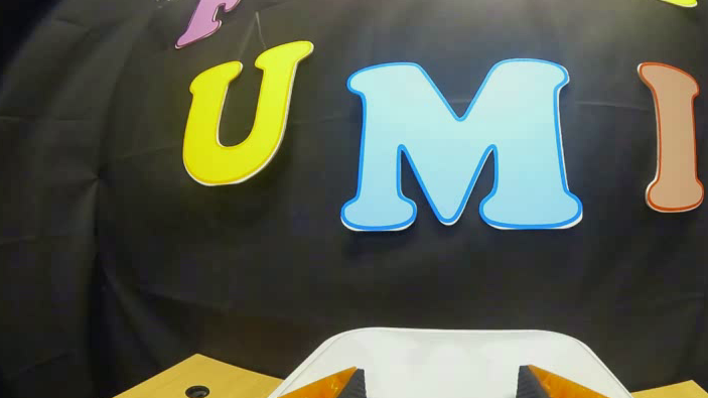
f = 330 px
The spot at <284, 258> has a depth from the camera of 532 millimeters.
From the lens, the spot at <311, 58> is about 535 millimeters away.
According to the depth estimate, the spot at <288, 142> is 532 millimeters from the camera.
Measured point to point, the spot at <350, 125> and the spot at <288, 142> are 114 millimeters apart.
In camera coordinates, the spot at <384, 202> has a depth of 454 millimeters.
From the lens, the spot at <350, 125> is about 493 millimeters away.
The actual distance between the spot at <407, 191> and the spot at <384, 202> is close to 37 millimeters.
